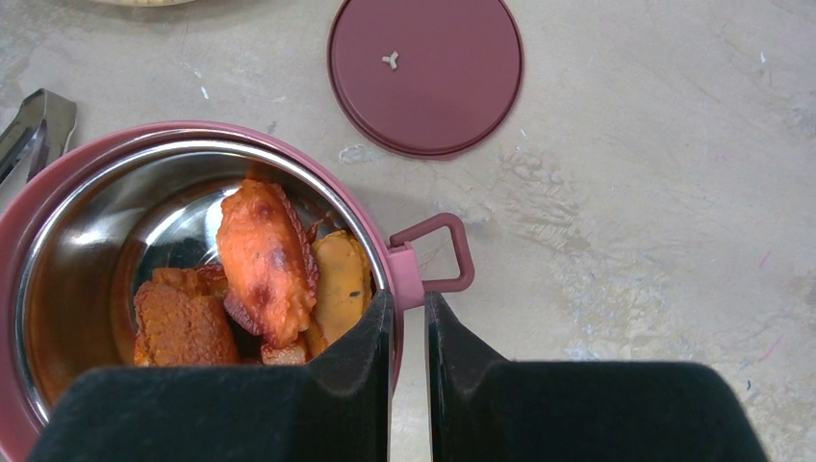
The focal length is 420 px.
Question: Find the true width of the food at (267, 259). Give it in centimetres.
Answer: 3.6

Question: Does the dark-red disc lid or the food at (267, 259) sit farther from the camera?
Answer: dark-red disc lid

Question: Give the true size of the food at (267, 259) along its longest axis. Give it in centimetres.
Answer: 6.8

